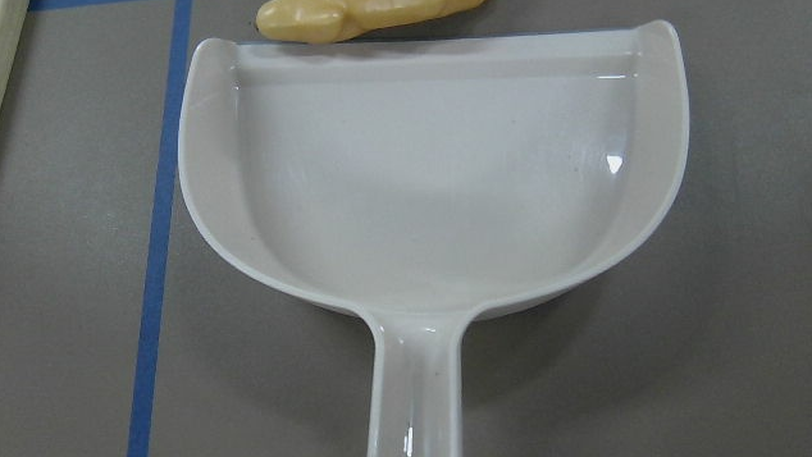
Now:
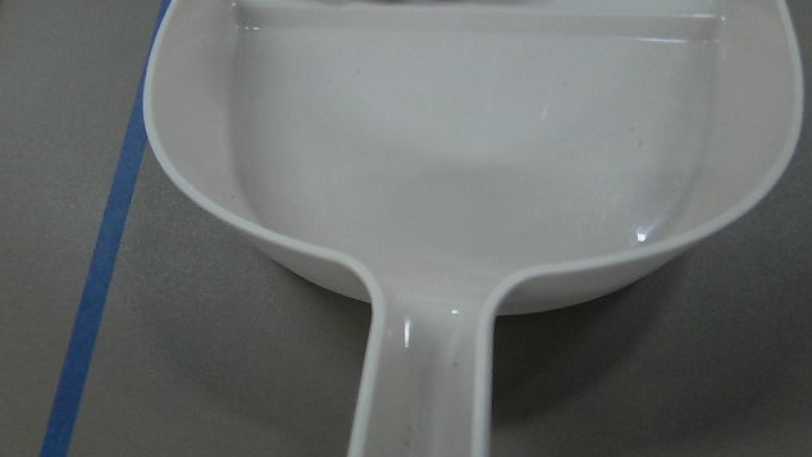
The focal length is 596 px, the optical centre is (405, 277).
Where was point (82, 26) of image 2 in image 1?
[103, 94]
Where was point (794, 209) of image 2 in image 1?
[698, 216]
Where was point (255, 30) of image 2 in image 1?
[252, 89]
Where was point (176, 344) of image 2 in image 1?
[221, 362]
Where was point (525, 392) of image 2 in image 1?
[495, 378]
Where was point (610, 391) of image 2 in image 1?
[558, 372]
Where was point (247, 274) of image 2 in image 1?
[271, 301]
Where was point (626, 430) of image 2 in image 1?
[572, 401]
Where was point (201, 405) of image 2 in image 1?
[247, 407]
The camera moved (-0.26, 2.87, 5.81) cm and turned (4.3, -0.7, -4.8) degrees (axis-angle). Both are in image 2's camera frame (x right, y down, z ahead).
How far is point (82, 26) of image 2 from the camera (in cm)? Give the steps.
Match in image 1: (103, 94)
Lens distortion: small
With the camera's turn undone = (103, 94) rotated by (-4.3, 0.7, 4.8) degrees = (132, 119)
Parallax in y = 119 - 26 = 93 px
Pixels from centre = 119 - 277 = -158 px
Depth = (focal length × move down - pixels from centre × move ahead) / parallax = (596 × 2.87 - (-158) × 5.81) / 93 = (1710.52 - (-917.98)) / 93 = 2628.5 / 93 = 28.3 cm
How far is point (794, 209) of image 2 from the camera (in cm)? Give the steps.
Match in image 1: (698, 216)
Lens distortion: small
With the camera's turn undone = (698, 216) rotated by (-4.3, 0.7, 4.8) degrees = (708, 286)
Parallax in x = 708 - 794 = -86 px
Pixels from centre = 708 - 405 = 303 px
Depth = (focal length × move right - pixels from centre × move ahead) / parallax = (596 × (-0.26) - 303 × 5.81) / (-86) = (-154.96 - 1760.43) / (-86) = -1915.39 / (-86) = 22.3 cm
